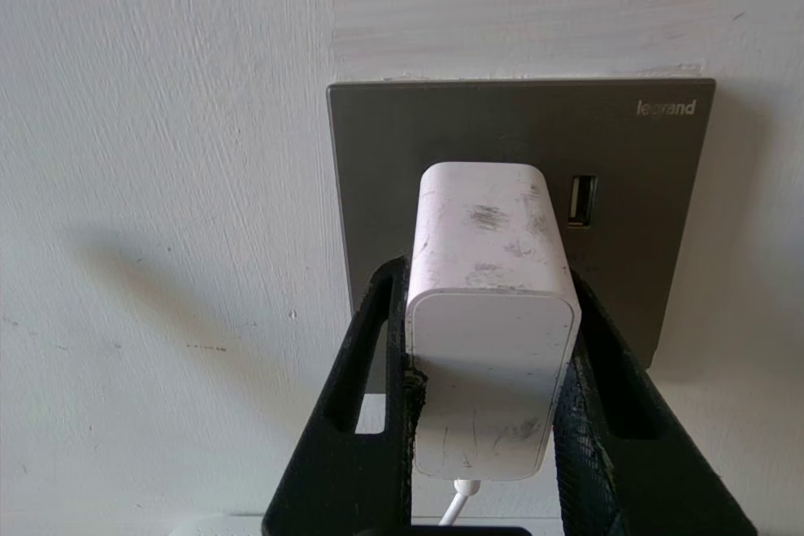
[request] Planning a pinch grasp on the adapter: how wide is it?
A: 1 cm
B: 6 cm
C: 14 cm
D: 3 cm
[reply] D: 3 cm
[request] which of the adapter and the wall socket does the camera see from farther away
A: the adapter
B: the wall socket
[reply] B: the wall socket
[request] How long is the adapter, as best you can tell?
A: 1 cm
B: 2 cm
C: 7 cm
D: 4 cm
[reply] C: 7 cm
